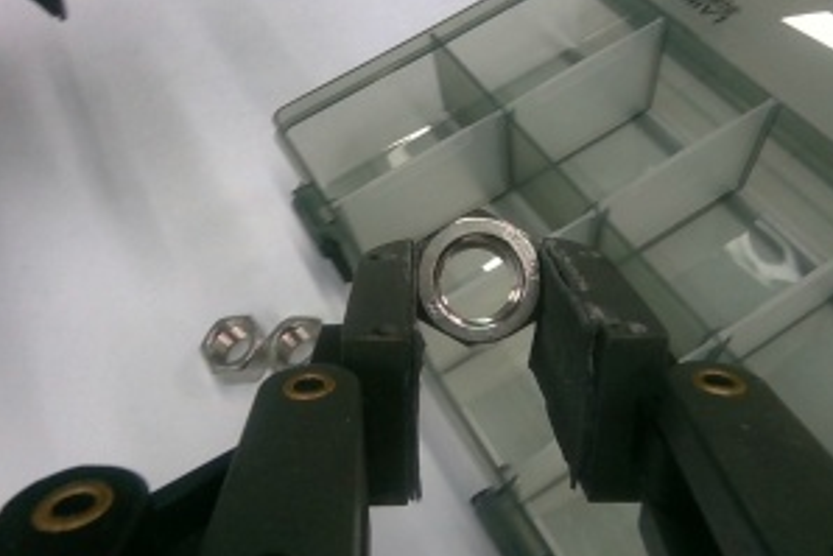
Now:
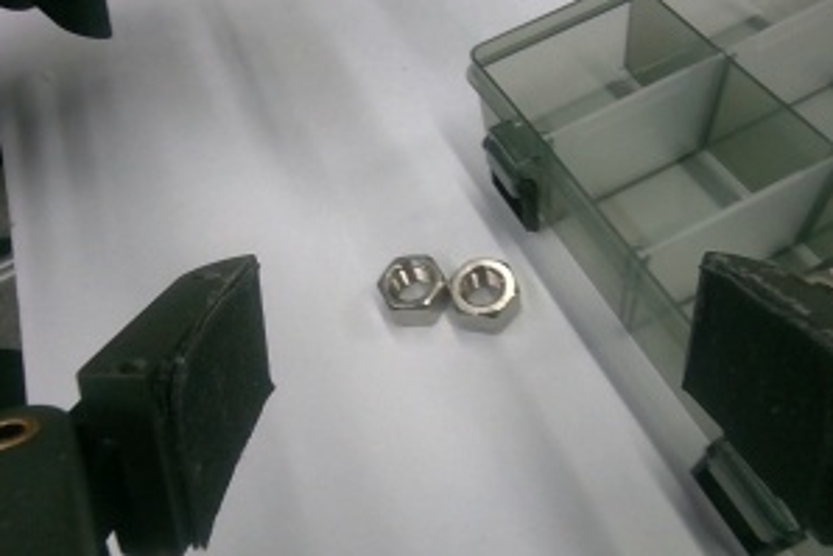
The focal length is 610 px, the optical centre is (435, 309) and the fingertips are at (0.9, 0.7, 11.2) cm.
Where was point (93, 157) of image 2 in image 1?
out of view
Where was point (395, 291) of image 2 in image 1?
[219, 353]
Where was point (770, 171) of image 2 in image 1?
[560, 215]
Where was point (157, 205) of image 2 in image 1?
out of view
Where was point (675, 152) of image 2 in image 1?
[486, 194]
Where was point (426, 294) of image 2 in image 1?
[245, 354]
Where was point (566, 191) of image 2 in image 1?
[358, 253]
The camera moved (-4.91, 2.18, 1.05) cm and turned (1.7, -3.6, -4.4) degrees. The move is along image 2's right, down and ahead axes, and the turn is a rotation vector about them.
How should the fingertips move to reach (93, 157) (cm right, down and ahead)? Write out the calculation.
Match in image 1: out of view, so can't triangulate
Estimated depth ~ 27.5 cm
Right of the camera = (x - centre x) * depth / focal length = (93 - 435) * 27.5 / 610 = -15.4 cm
Down from the camera = (y - centre y) * depth / focal length = (157 - 309) * 27.5 / 610 = -6.9 cm
Offset = (right, down, depth) - fingertips = (-15.4, -6.9, 27.5) - (0.9, 0.7, 11.2) = (-16.3, -7.6, 16.3) cm
Would the fingertips close on that exact spot? no
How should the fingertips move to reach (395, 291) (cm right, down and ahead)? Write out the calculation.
Match in image 1: (219, 353)
Lens distortion: small
With the camera's turn undone = (219, 353) rotated by (-1.7, 3.6, 4.4) degrees = (257, 355)
Parallax in x = 257 - 395 = -138 px
Pixels from centre = 257 - 435 = -178 px
Depth = (focal length * move right - pixels from centre * move ahead) / parallax = (610 * (-4.91) - (-178) * 1.05) / (-138) = (-2995.1 - (-186.9)) / (-138) = -2808.2 / (-138) = 20.3 cm
Right of the camera = (x - centre x) * depth / focal length = (395 - 435) * 20.3 / 610 = -1.3 cm
Down from the camera = (y - centre y) * depth / focal length = (291 - 309) * 20.3 / 610 = -0.6 cm
Offset = (right, down, depth) - fingertips = (-1.3, -0.6, 20.3) - (0.9, 0.7, 11.2) = (-2.2, -1.3, 9.1) cm
Would the fingertips close on that exact spot? no
